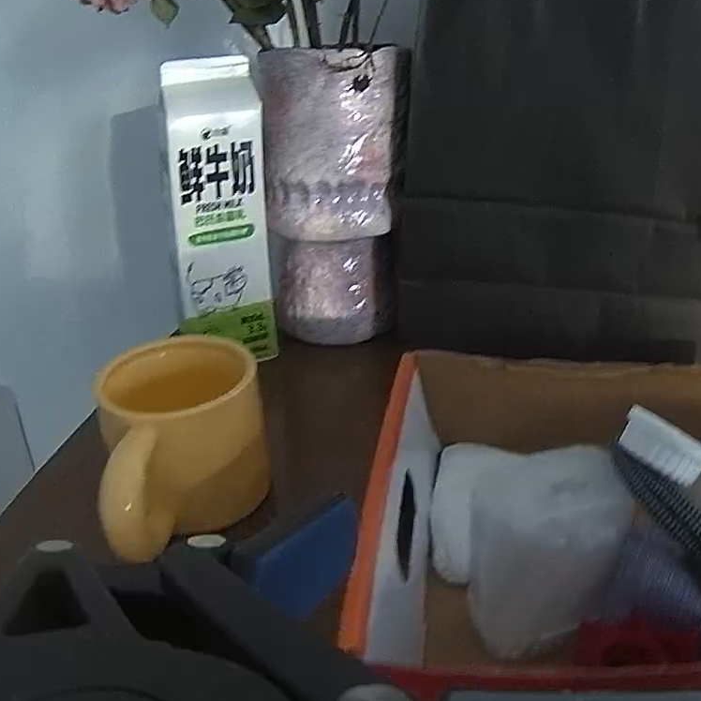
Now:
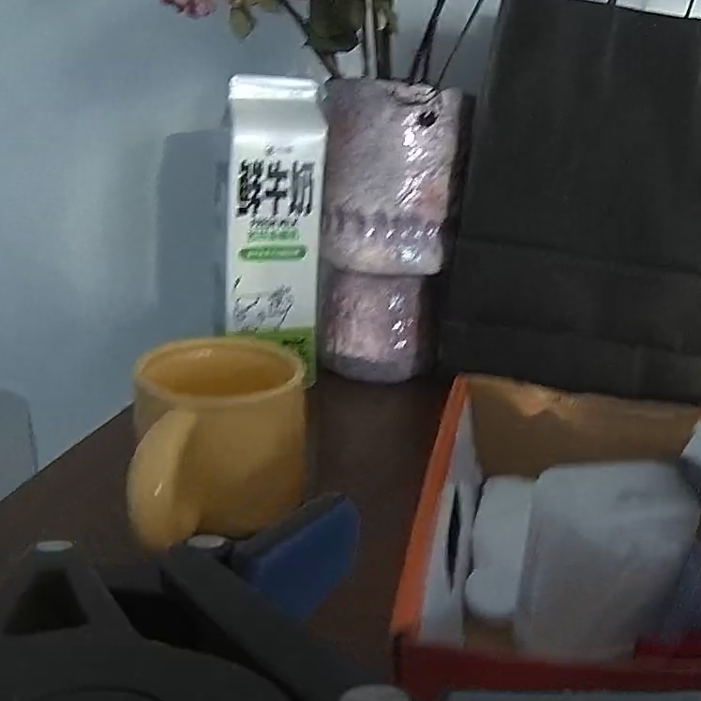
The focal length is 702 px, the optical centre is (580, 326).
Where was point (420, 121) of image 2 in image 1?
[354, 85]
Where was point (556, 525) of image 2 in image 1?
[492, 522]
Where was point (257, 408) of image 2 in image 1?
[211, 414]
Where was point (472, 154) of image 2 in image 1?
[411, 110]
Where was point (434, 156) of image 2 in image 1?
[372, 118]
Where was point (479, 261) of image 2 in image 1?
[426, 219]
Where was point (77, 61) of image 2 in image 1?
[17, 53]
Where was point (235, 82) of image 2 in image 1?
[166, 69]
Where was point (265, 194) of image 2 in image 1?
[207, 179]
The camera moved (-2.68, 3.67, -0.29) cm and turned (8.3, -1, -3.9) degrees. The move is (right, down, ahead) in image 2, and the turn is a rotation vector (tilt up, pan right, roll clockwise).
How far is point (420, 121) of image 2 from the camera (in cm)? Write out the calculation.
In image 1: (354, 85)
Lens distortion: too large to triangulate
Estimated depth ≈ 49.7 cm
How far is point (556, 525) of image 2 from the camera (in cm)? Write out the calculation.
In image 1: (492, 522)
Lens distortion: small
Without the rotation = (492, 522) rotated by (-8.3, 1, 3.9) degrees = (483, 630)
Shift in y = 630 − 525 = 105 px
Pixels from centre = 630 − 326 = 304 px
Depth = (focal length × move down − pixels from centre × move ahead) ÷ shift = (702 × 3.67 − 304 × (-0.29)) ÷ 105 = (2576.34 − (-88.16)) ÷ 105 = 2664.5 ÷ 105 = 25.4 cm
